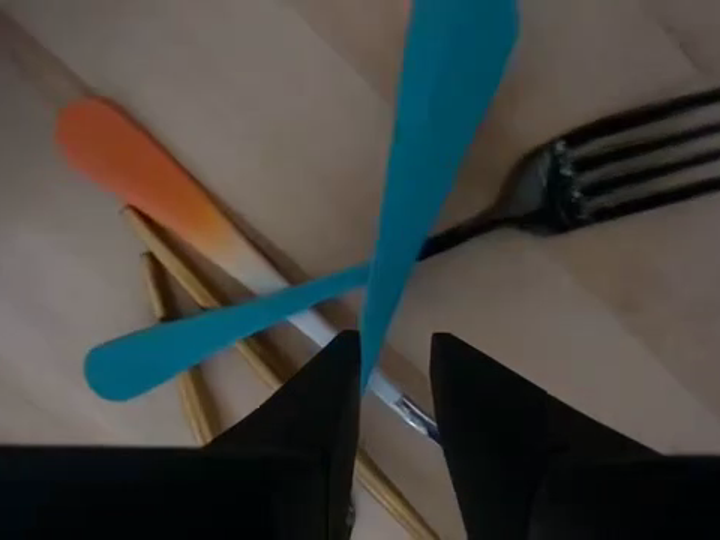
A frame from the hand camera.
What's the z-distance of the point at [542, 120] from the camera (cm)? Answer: 10.4 centimeters
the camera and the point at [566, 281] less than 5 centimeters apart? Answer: No
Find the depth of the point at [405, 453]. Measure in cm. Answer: 13.7 centimeters
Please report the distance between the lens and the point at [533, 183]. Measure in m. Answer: 0.107 meters
